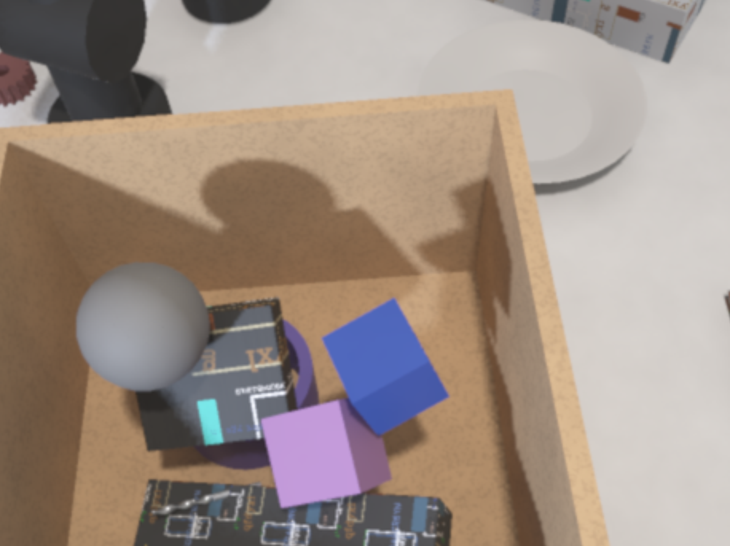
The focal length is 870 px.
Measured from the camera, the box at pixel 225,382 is 48 centimetres away.
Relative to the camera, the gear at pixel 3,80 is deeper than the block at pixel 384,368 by 33 centimetres.
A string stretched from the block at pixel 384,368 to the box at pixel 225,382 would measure 11 centimetres.
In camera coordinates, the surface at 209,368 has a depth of 48 centimetres.
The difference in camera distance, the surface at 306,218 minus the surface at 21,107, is -18 centimetres.
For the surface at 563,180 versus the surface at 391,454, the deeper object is the surface at 563,180.
